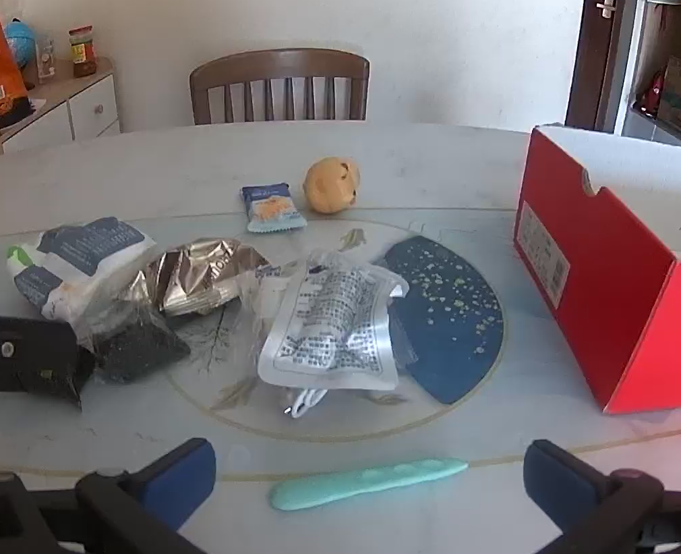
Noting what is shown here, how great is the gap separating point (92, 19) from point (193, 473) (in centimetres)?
139.2

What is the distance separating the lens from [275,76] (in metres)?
1.169

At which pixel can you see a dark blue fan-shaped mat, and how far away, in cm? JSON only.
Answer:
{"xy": [452, 318], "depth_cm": 33.0}

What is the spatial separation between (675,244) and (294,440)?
1.282ft

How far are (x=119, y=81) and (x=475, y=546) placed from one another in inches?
54.19

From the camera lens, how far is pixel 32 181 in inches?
22.79

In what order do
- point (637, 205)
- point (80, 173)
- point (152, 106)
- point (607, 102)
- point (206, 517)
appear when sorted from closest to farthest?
point (206, 517)
point (637, 205)
point (80, 173)
point (152, 106)
point (607, 102)

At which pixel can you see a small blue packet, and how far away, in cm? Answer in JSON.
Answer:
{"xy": [271, 208], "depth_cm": 43.6}

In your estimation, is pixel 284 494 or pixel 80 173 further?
pixel 80 173

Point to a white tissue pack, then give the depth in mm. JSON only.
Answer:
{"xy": [77, 264], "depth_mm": 320}

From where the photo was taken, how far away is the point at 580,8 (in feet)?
3.638

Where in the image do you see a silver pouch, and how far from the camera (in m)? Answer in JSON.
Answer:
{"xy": [334, 332], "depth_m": 0.255}

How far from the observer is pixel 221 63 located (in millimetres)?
1102

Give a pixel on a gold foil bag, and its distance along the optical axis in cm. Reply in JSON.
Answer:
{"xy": [202, 278], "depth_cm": 31.5}

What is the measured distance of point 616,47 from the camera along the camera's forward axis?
2528 millimetres

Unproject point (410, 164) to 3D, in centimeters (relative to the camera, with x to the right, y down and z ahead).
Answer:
(7.9, -12.9, 56.2)

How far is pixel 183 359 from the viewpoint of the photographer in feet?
0.978

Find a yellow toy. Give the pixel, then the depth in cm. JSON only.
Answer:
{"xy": [330, 185], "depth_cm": 42.8}

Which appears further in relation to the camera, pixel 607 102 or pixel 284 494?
pixel 607 102

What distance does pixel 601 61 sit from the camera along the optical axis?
261.3 cm

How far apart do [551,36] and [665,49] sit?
6.122 ft

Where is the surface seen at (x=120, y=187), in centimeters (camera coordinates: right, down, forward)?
(-25.3, -10.7, 53.5)

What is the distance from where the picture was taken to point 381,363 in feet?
0.833
